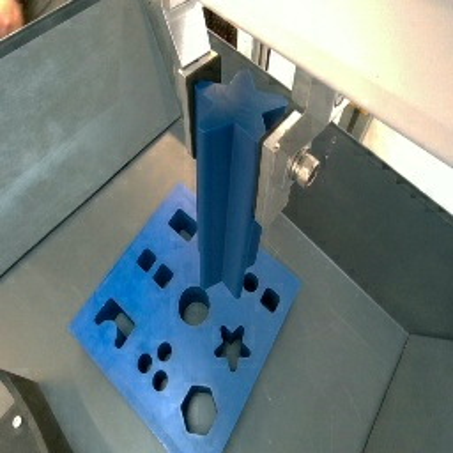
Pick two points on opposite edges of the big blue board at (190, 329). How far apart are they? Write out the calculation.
Real span ~ 22.4 cm
Edge pixels: (114, 269), (254, 380)
Span in pixels = sqrt((254 - 114)**2 + (380 - 269)**2) = 179 px
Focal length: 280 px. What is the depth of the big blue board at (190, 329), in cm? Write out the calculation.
Depth = focal length * real span / span in pixels = 280 * 22.4 / 179 = 35.0 cm
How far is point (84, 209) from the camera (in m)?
0.494
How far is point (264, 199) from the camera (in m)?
0.120
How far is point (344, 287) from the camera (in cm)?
44.4
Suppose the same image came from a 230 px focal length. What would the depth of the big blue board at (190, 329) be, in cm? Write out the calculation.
Depth = focal length * real span / span in pixels = 230 * 22.4 / 179 = 28.8 cm
